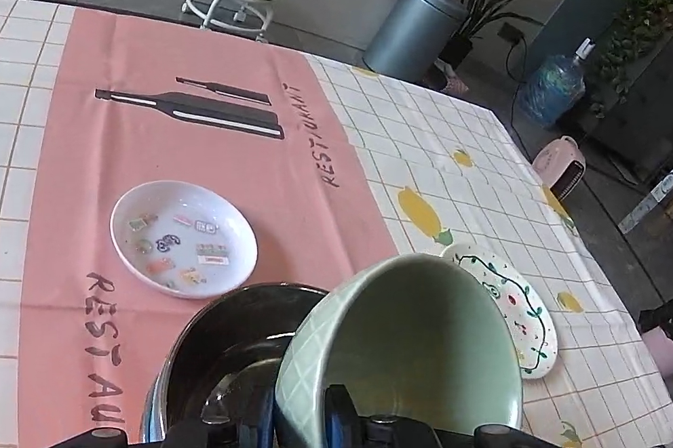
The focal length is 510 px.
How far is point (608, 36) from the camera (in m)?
2.290
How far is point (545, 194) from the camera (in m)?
0.705
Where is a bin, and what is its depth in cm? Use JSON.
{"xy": [412, 29], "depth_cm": 164.4}
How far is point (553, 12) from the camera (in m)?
2.172
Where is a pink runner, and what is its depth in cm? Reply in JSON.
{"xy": [182, 49], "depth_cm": 49.3}
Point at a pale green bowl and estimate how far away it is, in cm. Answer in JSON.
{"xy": [412, 341], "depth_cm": 18.5}
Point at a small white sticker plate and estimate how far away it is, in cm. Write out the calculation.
Position in the image: (182, 239)
Endpoints: (115, 205), (251, 273)
Size in pixels = √((251 - 115)² + (273 - 205)²) = 152 px
Real size ≈ 9.9 cm
Depth = focal length · real size / size in pixels = 510 · 9.9 / 152 = 33.2 cm
